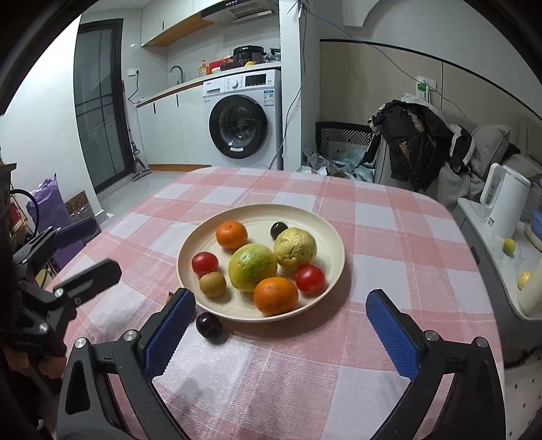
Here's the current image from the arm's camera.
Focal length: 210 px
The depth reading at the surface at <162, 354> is 6.6 centimetres.
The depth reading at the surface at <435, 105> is 118.9 centimetres.
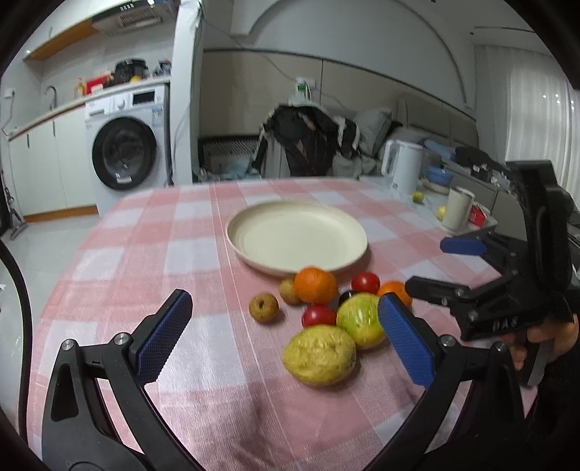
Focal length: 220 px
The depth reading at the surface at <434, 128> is 247.7 centimetres.
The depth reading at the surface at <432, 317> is 21.5 centimetres.
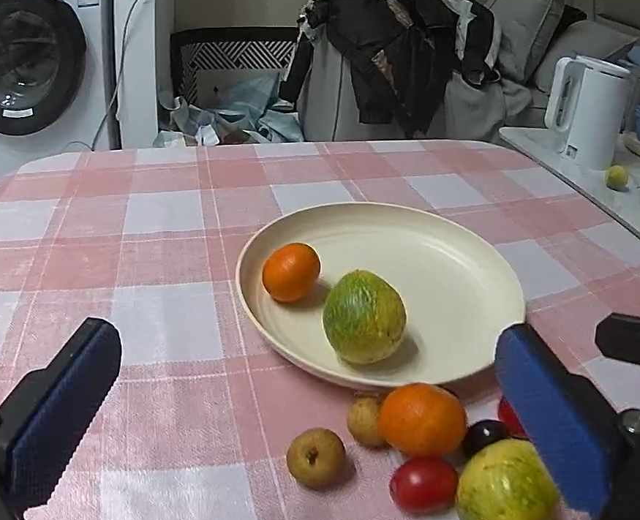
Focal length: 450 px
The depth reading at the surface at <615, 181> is 94.1 centimetres.
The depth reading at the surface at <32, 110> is 132.4 centimetres.
